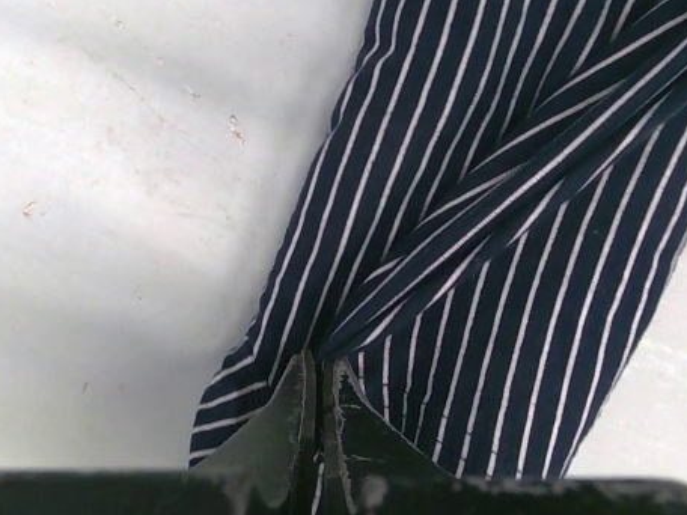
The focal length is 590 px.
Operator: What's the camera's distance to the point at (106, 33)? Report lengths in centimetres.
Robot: 16.8 cm.
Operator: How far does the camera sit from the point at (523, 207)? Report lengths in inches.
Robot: 6.0 in.
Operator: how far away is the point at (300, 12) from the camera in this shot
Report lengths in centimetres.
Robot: 16.5 cm.
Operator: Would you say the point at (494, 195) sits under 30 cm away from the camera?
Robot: Yes.
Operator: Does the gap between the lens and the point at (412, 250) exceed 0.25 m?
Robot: No.
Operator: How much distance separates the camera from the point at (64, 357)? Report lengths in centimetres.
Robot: 17.3 cm.
